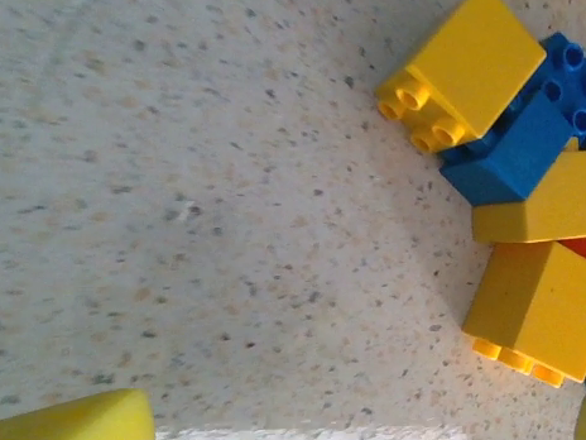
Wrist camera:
quick one: in the image, would the small yellow brick located at (x=562, y=210) go down or up to get to the yellow lego located at (x=470, y=71)? Up.
I need the small yellow brick located at (x=562, y=210) at the yellow lego located at (x=470, y=71). Do I move it left or right in the picture? Left.
Is the blue brick located at (x=498, y=167) more than 1 cm wide from edge to edge? Return a boolean. True
Compared with 2 cm, is the yellow lego located at (x=470, y=71) narrower? Return a boolean. False
Which direction in the image, down or up, should the yellow lego located at (x=470, y=71) be moved toward the blue brick located at (x=498, y=167)? Down.
